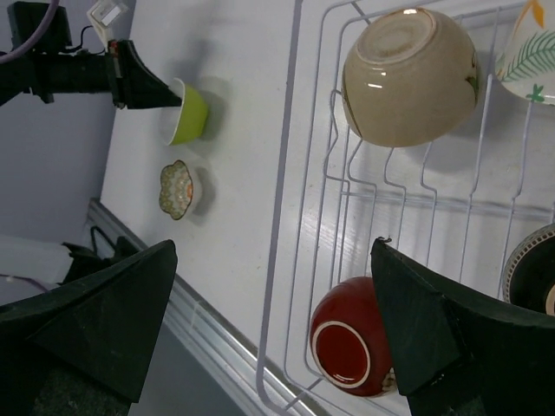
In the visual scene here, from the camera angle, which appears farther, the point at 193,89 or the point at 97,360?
the point at 193,89

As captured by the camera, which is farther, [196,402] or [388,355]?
[196,402]

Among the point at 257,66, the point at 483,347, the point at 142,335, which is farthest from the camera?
the point at 257,66

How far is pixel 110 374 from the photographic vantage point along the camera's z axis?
0.095 metres

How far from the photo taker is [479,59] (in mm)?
314

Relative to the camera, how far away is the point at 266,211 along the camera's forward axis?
0.486 meters

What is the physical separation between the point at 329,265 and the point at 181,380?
0.391m

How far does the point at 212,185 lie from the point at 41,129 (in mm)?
476

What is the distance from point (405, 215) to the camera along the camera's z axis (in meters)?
0.358

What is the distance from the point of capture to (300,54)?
45.0 centimetres

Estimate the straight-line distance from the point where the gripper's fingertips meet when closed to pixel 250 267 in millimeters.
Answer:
367

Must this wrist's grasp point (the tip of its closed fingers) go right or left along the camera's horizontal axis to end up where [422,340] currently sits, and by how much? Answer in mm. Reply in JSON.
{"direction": "right", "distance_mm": 43}

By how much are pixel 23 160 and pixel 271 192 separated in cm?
62.4

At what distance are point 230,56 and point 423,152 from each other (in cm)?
35.2

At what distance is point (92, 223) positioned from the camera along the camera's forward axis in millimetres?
868

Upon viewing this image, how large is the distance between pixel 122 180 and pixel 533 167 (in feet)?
2.503

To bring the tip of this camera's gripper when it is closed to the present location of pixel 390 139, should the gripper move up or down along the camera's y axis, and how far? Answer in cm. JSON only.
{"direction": "up", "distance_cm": 7.3}

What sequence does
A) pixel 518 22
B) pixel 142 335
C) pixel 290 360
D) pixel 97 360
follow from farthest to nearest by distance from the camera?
1. pixel 290 360
2. pixel 518 22
3. pixel 142 335
4. pixel 97 360

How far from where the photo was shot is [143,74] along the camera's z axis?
534mm

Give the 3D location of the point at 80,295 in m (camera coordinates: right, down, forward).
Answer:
(-0.052, 0.023, 0.087)

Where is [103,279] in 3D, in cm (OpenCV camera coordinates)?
(-5.3, 2.1, 9.9)

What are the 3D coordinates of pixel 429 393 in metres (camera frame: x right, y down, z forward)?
(0.038, 0.049, 0.088)

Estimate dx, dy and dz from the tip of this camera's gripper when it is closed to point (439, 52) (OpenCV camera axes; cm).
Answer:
(11.5, -12.7, 8.9)

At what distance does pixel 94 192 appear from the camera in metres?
0.883

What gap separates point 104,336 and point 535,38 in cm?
27.1

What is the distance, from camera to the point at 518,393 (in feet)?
0.192

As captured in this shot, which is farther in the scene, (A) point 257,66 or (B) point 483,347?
(A) point 257,66
